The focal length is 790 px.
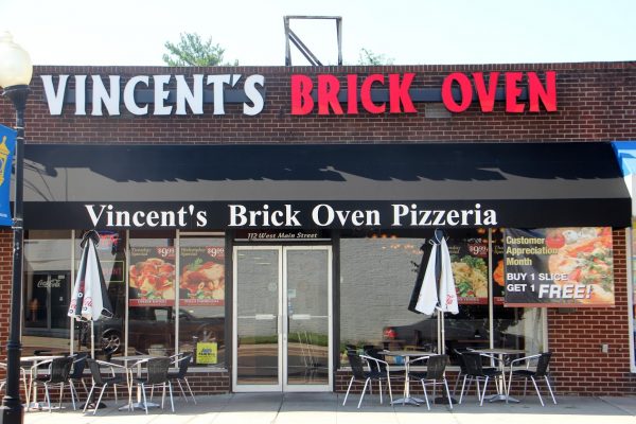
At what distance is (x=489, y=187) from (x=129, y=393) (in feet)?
19.6

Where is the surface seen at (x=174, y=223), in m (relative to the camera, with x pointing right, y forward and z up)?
(-2.10, 11.63, -0.16)

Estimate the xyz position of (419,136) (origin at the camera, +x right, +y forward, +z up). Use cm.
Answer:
(162, 1271, 121)

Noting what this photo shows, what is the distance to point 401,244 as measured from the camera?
1273 cm

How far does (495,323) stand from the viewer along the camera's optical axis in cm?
1259

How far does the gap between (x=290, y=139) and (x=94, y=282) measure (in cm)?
376

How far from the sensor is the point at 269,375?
1269cm

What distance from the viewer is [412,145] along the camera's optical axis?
1259 cm

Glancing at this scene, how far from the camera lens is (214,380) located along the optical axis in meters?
12.5

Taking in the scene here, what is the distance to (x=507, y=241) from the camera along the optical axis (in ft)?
39.7

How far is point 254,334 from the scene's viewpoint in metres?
12.7

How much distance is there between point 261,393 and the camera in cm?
1255

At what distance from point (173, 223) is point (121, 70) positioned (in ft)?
9.54

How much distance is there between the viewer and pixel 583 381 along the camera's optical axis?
40.5 feet

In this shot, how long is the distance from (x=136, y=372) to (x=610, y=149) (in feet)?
26.9

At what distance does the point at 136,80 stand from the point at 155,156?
134 centimetres

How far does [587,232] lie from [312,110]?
15.4 feet

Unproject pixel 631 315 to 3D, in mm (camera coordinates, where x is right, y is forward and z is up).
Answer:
(4894, 12414, -1615)
